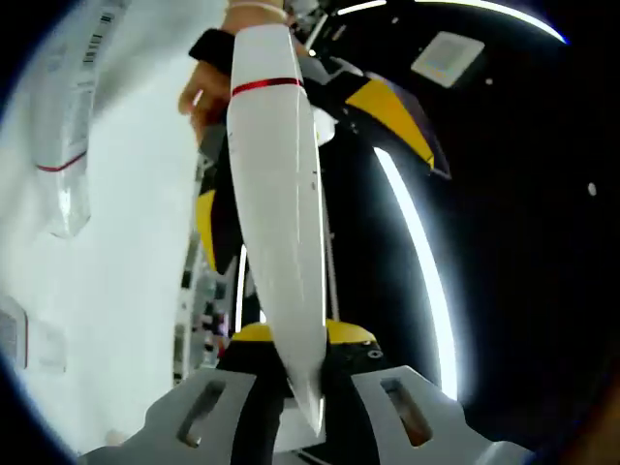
Compute the depth of the point at (x=465, y=245) in camera coordinates. Give it in m. Answer in JSON. -> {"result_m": 1.56}
Is the point at (x=188, y=290) less than 0.9 meters from the camera? Answer in JSON. -> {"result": false}
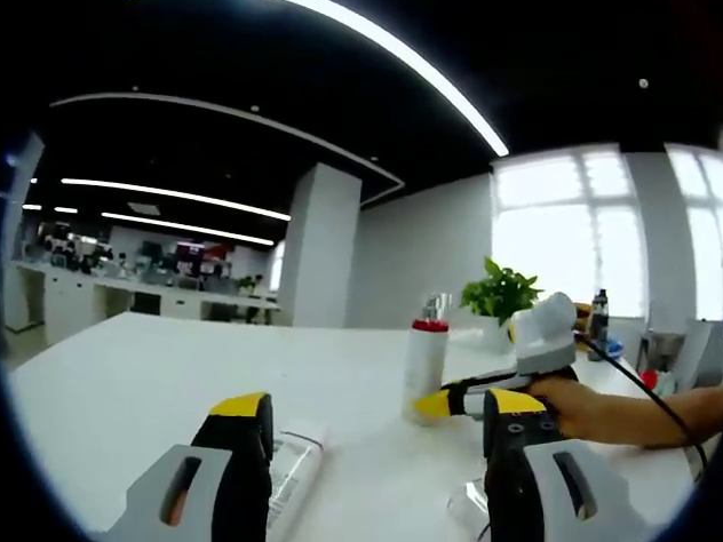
Compute the depth of the point at (x=485, y=136) in camera coordinates. Give it in m. Answer in JSON. -> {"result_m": 1.82}
Is the point at (x=358, y=305) less than 8 meters from the camera? Answer in JSON. -> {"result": true}
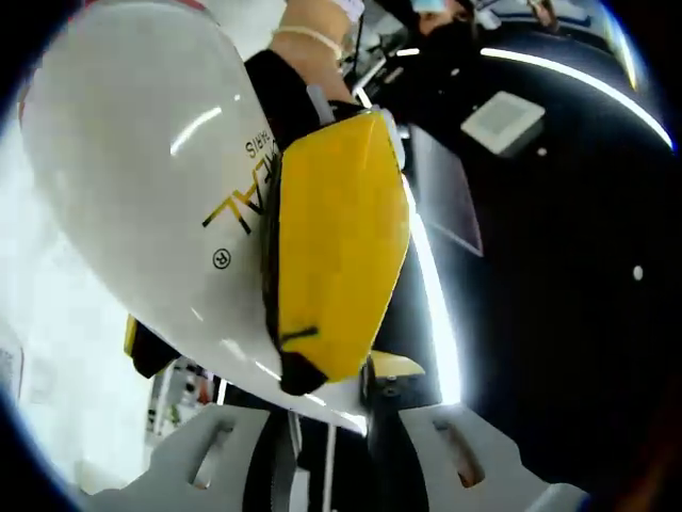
Compute the depth of the point at (x=508, y=358) in camera coordinates. Give it in m. Answer in JSON. -> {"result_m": 1.32}
Is the point at (x=425, y=344) less than 0.9 meters from the camera? Answer in JSON. -> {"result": false}
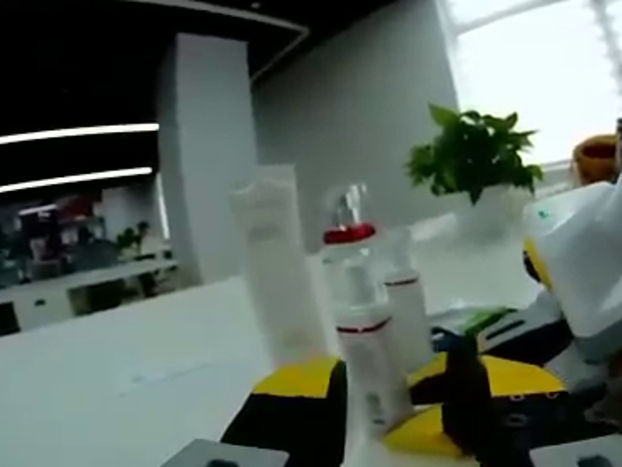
Compute the depth of the point at (x=360, y=462) in camera coordinates. Give it in m. Answer in JSON. -> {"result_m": 0.18}
Is the point at (x=126, y=251) less than 3 meters from the camera? Answer in JSON. -> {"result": false}
